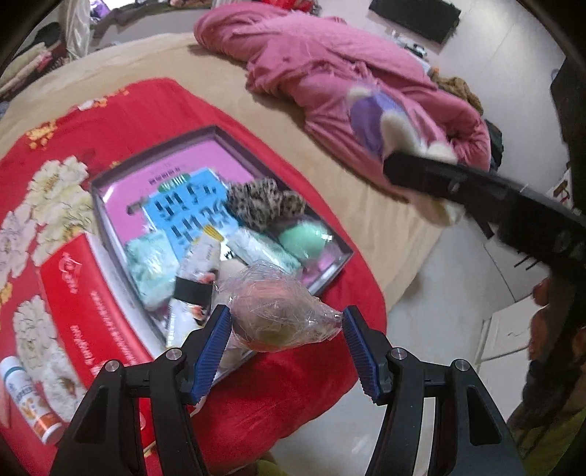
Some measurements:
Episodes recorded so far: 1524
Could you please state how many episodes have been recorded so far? 1524 episodes
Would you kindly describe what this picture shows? A black gripper holds a clear package with amber-coloured contents near a dark-rimmed tray of assorted small items on a red floral cloth, with pink fabric lying nearby.
What is the depth value of the point at 304,237? Answer in a sentence. The scene depth at the point at 304,237 is 25 cm.
Nearer to camera: the shallow grey box at 154,150, or the point at 263,203? Answer in a sentence. Of the shallow grey box at 154,150 and the point at 263,203, nearest the camera position is the point at 263,203.
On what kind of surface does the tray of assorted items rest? A red cloth with a floral pattern
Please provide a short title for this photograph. Gripper above a tray of assorted items
